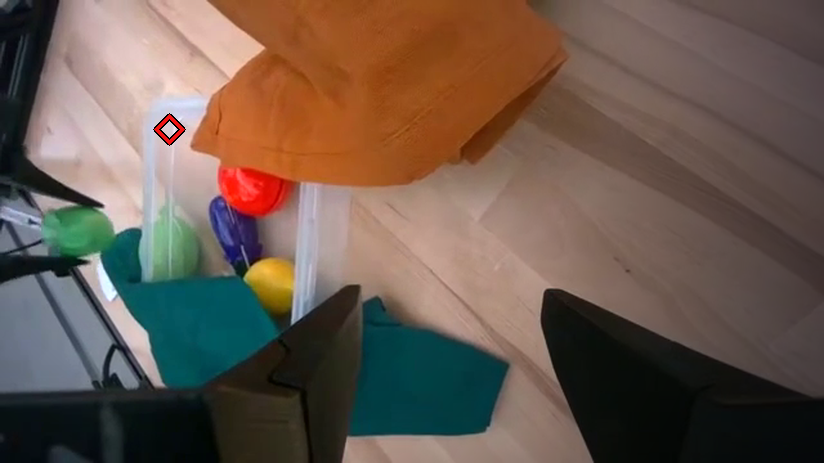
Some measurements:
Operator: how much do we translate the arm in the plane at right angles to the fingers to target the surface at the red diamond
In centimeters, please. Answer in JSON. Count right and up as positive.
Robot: {"right_cm": -20.0, "up_cm": 2.1}
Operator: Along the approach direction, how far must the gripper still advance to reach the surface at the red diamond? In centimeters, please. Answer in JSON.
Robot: {"result_cm": 23.4}
